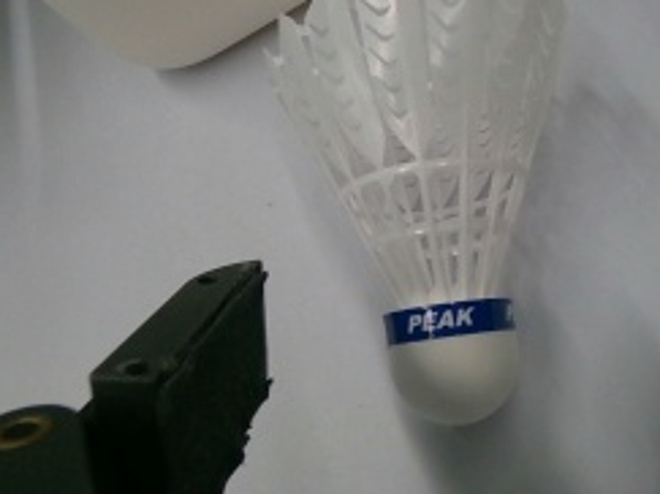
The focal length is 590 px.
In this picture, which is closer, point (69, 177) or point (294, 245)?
point (294, 245)

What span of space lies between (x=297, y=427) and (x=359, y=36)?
0.290 feet

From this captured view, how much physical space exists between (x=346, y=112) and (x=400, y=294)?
0.030m

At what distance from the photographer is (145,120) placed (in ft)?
0.673

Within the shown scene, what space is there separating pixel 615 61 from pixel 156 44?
130 mm

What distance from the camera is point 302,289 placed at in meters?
0.152

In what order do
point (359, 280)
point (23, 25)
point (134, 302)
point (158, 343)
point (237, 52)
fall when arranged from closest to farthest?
1. point (158, 343)
2. point (359, 280)
3. point (134, 302)
4. point (237, 52)
5. point (23, 25)

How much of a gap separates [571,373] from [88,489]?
92 millimetres

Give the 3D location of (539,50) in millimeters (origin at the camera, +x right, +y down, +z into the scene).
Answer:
(33, -31, 89)

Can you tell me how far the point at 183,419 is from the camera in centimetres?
7.0

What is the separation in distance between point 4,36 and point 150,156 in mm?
117

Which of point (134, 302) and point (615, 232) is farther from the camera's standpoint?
point (134, 302)

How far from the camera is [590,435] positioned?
4.29 inches

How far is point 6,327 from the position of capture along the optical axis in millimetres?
195

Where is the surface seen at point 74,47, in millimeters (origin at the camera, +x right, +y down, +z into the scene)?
(-96, -76, 240)

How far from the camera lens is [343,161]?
3.72 inches

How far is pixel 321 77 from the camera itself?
3.68 inches

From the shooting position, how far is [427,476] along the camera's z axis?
120 millimetres

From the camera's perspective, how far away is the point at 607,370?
11.2cm

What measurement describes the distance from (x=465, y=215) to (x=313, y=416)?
70 mm

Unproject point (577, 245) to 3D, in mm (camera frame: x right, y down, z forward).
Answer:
(55, 0, 125)

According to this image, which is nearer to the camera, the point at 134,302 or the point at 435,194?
the point at 435,194

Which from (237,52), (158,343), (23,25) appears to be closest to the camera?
(158,343)
